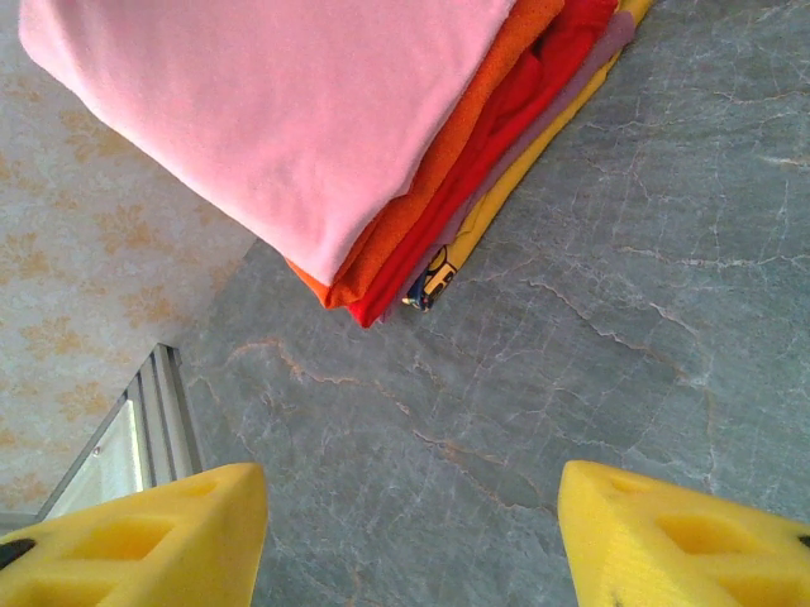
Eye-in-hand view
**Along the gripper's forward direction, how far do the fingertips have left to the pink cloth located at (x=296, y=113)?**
16.7cm

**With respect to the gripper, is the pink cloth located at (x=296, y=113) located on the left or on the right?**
left

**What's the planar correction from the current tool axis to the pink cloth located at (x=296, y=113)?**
left 5.1cm, up 5.1cm

